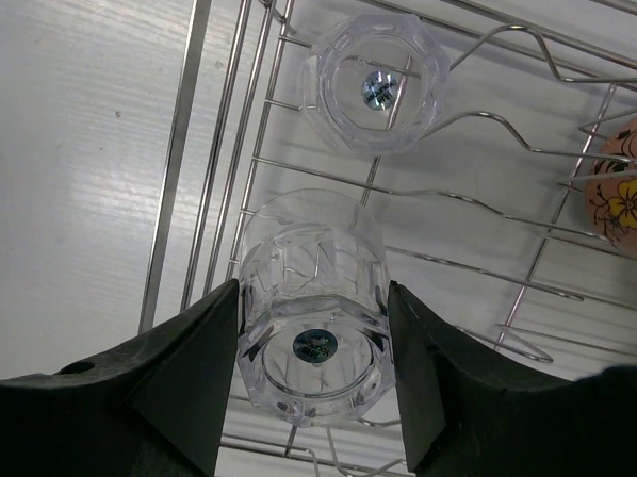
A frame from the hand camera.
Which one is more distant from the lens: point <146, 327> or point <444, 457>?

point <146, 327>

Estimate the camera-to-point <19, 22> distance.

around 0.222 metres

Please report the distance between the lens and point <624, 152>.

around 0.202 metres

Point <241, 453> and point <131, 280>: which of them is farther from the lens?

point <241, 453>

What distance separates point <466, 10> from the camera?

around 0.223 metres

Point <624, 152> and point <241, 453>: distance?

around 0.313 metres

